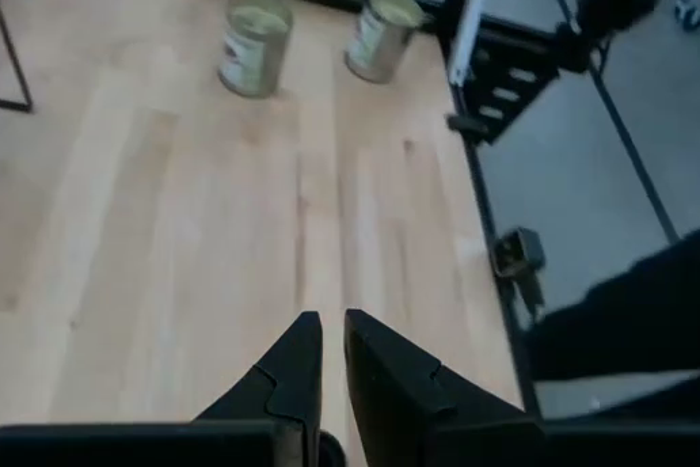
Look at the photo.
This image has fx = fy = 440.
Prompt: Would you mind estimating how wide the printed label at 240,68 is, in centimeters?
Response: 4.5 centimeters or so.

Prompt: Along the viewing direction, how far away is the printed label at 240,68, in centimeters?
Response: Around 50.5 centimeters.

